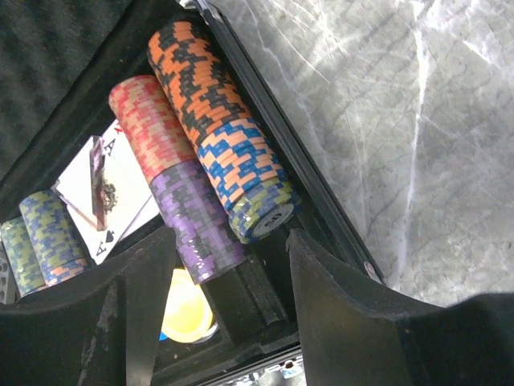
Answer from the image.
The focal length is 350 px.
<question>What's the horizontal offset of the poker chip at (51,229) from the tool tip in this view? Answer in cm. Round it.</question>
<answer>15 cm to the left.</answer>
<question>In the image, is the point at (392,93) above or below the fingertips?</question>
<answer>Above.</answer>
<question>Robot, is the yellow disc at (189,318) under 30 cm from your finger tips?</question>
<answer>Yes.</answer>
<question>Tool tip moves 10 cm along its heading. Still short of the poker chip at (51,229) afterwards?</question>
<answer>No.</answer>
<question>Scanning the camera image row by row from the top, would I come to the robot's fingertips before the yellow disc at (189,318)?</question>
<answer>Yes.</answer>
